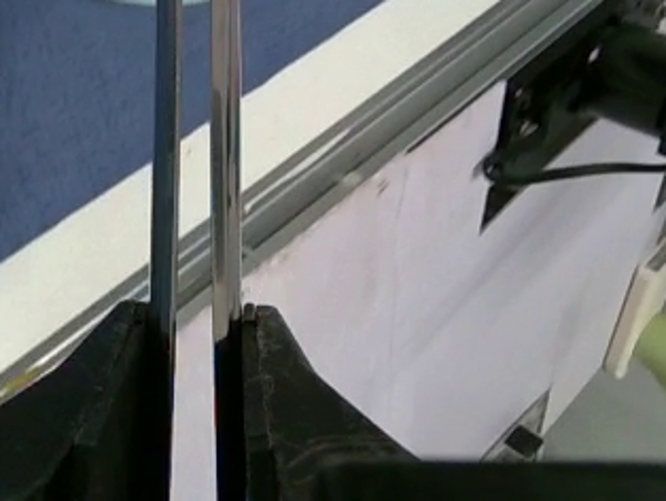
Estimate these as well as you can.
[request] What's the distance from my viewpoint to the point at (603, 344)? A rough figure will do.
[reply] Its depth is about 106 cm.
[request] quick check: the point at (15, 489) or the point at (524, 357) closer to cam?
[reply] The nearer one is the point at (15, 489).
[request] Which is nearest the camera out of the point at (446, 417) and the point at (274, 423)?
[reply] The point at (274, 423) is closer.
[request] Determine whether the point at (399, 113) is positioned at a distance of less than 90 cm from the camera.
[reply] Yes
[request] What's the spatial distance between the point at (15, 489) and the point at (603, 344)? A rough figure will do.
[reply] roughly 106 cm
